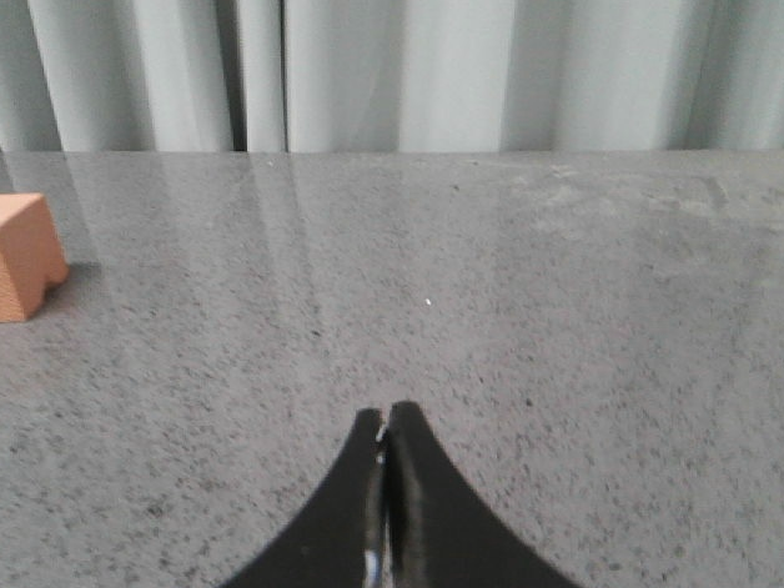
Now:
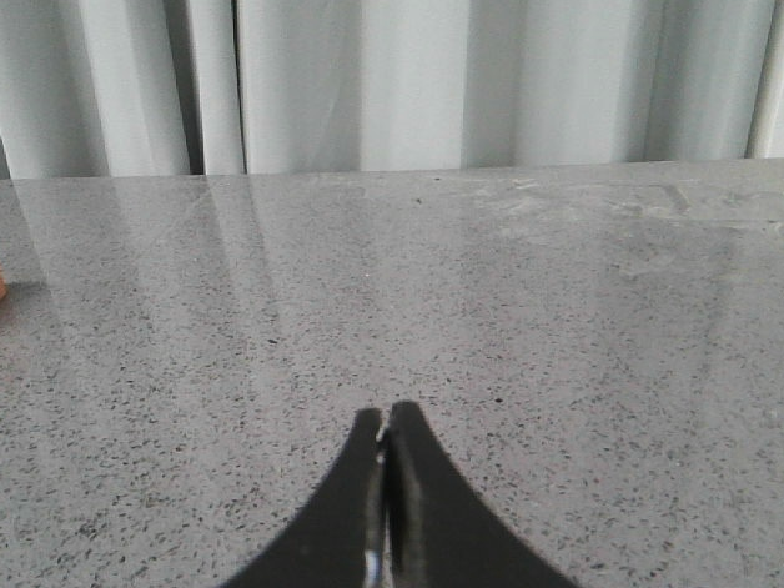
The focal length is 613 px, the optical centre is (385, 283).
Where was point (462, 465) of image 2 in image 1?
[491, 464]
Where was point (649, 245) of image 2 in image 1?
[685, 244]
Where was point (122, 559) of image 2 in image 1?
[186, 538]
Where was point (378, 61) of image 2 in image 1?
[421, 43]
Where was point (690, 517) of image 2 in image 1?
[703, 525]
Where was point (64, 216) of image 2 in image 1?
[116, 194]
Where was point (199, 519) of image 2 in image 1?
[253, 505]
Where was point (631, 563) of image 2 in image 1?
[644, 566]
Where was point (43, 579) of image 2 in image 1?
[117, 553]
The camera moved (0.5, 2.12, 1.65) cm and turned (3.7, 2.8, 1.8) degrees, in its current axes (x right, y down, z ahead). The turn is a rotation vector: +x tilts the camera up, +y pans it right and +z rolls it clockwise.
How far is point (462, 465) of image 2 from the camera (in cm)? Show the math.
In image 1: (491, 464)
Lens distortion: small
Corrected for the turn = (491, 464) rotated by (-3.7, -2.8, -1.8) degrees = (469, 503)
Parallax in y = 503 - 465 = 38 px
Pixels from centre = 503 - 283 = 220 px
Depth = (focal length * move down - pixels from centre * move ahead) / parallax = (613 * 2.12 - 220 * 1.65) / 38 = (1299.56 - 363) / 38 = 936.56 / 38 = 24.6 cm
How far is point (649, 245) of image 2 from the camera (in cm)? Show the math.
In image 1: (685, 244)
Lens distortion: small
Corrected for the turn = (685, 244) rotated by (-3.7, -2.8, -1.8) degrees = (647, 275)
Parallax in y = 275 - 245 = 30 px
Pixels from centre = 275 - 283 = -8 px
Depth = (focal length * move down - pixels from centre * move ahead) / parallax = (613 * 2.12 - (-8) * 1.65) / 30 = (1299.56 - (-13.2)) / 30 = 1312.76 / 30 = 43.8 cm
